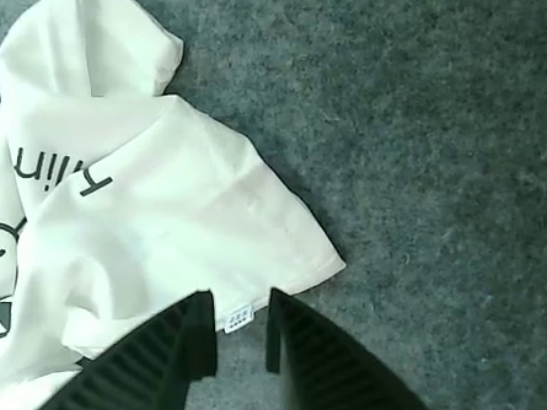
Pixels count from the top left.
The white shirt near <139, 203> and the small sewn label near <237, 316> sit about 0.06 meters from each other.
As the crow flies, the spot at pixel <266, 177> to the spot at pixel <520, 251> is 0.11 meters.
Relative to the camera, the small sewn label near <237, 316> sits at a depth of 0.22 meters.
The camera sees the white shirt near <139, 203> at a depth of 0.21 meters.
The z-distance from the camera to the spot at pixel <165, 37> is 0.20 meters.
